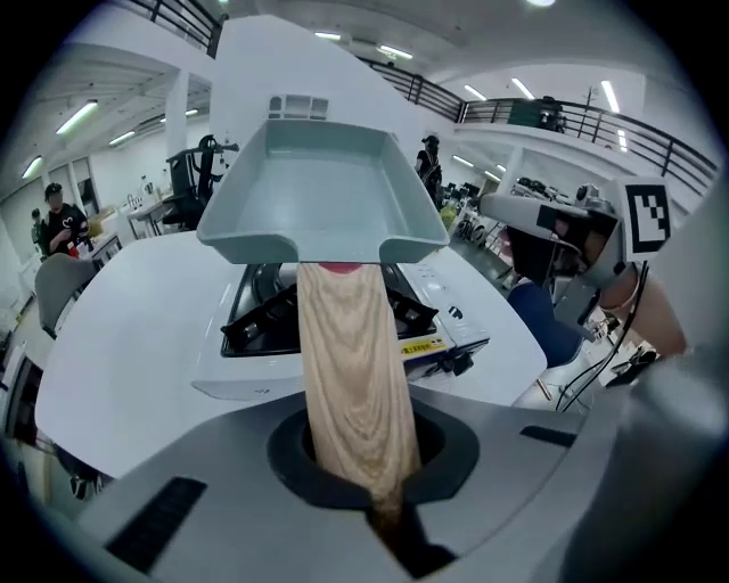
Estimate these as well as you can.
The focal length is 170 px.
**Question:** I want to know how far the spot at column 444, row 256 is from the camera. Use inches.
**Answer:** Around 20.9 in.

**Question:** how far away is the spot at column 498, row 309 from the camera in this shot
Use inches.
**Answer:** I'd estimate 14.9 in.

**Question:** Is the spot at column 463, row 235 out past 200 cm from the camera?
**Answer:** yep

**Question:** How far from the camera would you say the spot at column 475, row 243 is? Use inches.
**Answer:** I'd estimate 121.5 in.

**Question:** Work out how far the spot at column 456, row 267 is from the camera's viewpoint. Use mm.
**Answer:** The spot at column 456, row 267 sits about 494 mm away.

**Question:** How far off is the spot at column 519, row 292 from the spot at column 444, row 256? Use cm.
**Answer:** 54.6 cm

